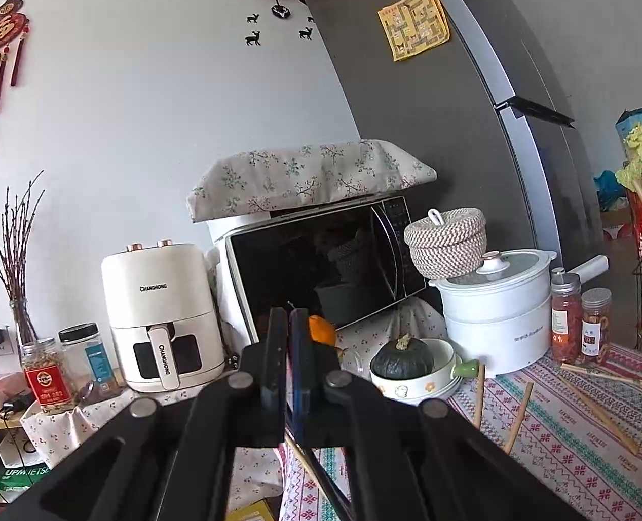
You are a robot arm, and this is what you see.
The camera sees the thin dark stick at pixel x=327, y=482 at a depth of 7.2 inches.
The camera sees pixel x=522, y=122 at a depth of 22.4 inches.
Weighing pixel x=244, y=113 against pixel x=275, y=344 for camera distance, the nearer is pixel x=275, y=344.
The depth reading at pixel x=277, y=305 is 23.0 inches.
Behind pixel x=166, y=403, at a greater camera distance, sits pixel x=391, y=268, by 8.7 inches.
